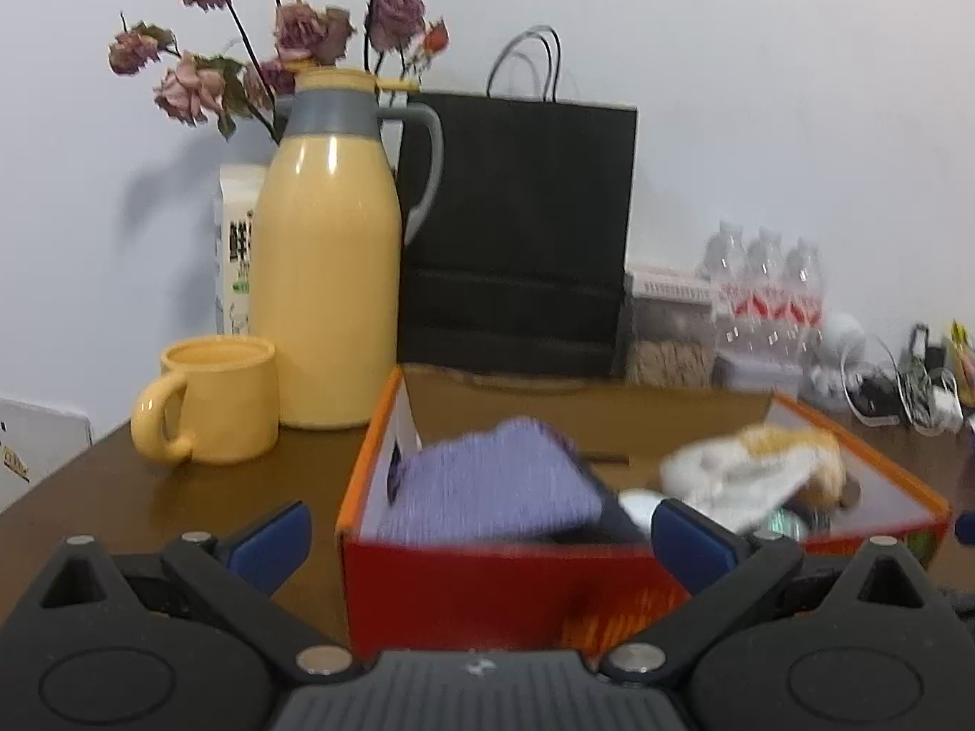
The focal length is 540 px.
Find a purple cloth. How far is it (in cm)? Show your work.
Location: (507, 483)
Endpoints: (391, 504), (577, 467)
Span in pixels = √((577 − 391)² + (504 − 467)²) = 190 px
Real span ≈ 9.6 cm
Depth = focal length × real span / span in pixels = 540 × 9.6 / 190 = 27.3 cm
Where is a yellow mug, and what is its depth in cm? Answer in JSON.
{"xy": [213, 406], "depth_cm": 35.5}
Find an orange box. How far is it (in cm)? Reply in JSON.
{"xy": [527, 596], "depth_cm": 19.4}
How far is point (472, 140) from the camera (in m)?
0.538
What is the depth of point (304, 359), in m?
0.429
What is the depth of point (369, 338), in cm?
45.6
